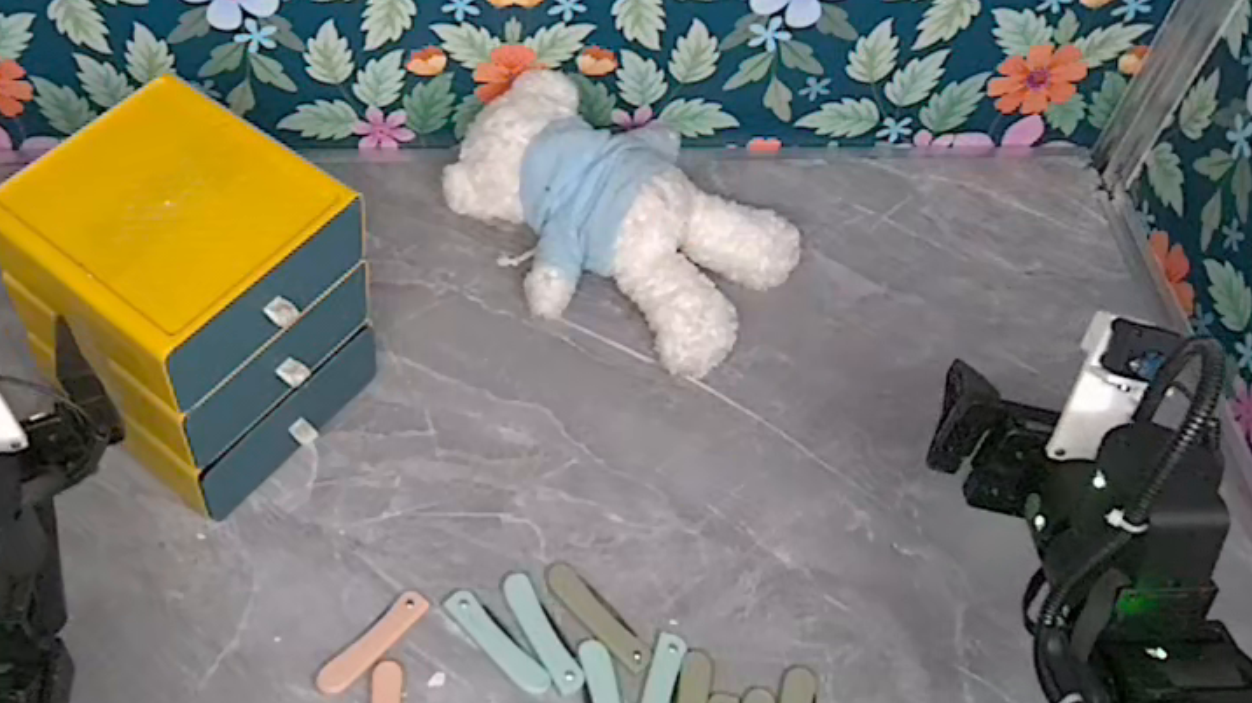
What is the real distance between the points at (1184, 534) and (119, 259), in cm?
64.0
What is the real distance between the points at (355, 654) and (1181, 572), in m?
0.52
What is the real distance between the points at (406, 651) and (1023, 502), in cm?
42.5
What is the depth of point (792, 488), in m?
1.01
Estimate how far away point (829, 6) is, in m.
1.14
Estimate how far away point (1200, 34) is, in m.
1.12
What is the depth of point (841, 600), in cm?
94.4
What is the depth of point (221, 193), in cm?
89.9
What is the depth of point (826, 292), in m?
1.13
